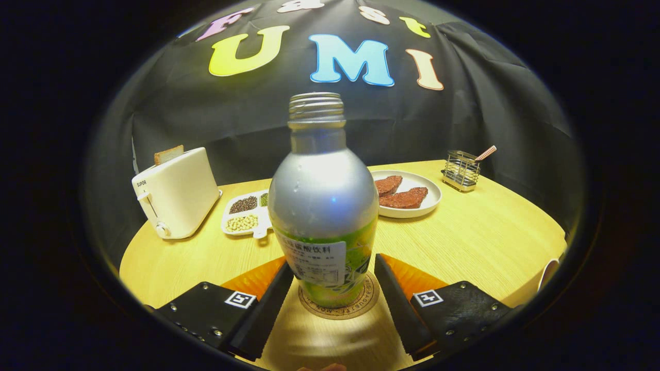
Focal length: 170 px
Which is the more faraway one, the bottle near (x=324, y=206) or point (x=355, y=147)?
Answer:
point (x=355, y=147)
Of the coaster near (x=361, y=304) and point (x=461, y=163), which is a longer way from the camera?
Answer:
point (x=461, y=163)
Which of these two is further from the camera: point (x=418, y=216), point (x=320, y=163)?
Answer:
point (x=418, y=216)
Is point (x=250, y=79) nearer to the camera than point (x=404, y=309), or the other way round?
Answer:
point (x=404, y=309)
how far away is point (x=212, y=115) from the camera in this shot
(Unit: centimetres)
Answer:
38.0 cm
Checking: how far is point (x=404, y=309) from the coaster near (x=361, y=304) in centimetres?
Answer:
7.9 cm
